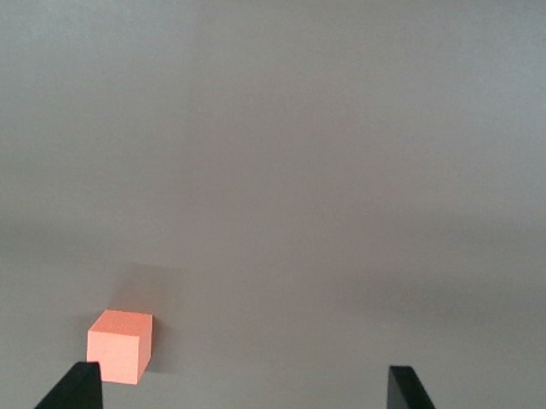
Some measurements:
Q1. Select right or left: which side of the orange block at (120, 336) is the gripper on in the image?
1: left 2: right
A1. 2: right

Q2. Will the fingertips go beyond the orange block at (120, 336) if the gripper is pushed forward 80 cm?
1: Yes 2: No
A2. 1: Yes

